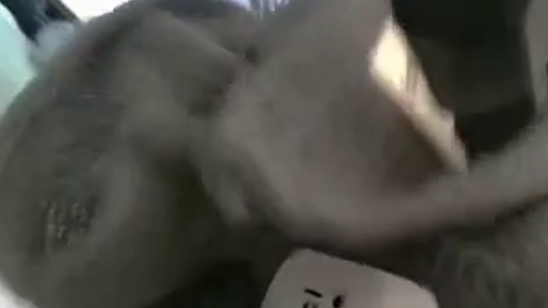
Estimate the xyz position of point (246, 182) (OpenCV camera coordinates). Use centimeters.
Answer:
(-0.4, 0.4, 9.1)

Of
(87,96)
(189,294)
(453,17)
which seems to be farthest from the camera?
(453,17)

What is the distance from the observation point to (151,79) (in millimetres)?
105

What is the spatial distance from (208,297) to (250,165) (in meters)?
0.02

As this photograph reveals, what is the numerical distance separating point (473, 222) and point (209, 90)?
0.05m

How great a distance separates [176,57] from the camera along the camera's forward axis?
0.11m

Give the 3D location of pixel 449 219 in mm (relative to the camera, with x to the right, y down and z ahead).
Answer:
(27, 10, 90)

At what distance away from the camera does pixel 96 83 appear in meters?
0.11

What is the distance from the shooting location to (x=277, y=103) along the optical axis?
9.6cm

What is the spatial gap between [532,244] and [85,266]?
0.233 feet

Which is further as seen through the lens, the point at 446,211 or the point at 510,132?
the point at 510,132

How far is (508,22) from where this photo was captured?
13.3 centimetres

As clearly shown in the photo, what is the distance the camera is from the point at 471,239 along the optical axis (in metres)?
0.09

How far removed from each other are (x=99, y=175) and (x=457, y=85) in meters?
0.08

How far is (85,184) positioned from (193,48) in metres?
0.03

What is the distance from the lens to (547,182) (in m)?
0.09

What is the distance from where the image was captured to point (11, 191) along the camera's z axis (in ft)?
0.35

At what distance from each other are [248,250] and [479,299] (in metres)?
0.04

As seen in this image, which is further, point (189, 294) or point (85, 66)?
point (85, 66)

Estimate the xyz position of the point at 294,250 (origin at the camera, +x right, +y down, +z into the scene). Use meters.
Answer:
(0.004, 0.016, 0.097)

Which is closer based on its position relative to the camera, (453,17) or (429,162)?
(429,162)

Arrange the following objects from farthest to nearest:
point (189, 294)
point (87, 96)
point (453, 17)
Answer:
point (453, 17), point (87, 96), point (189, 294)

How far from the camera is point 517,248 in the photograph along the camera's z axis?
0.09m
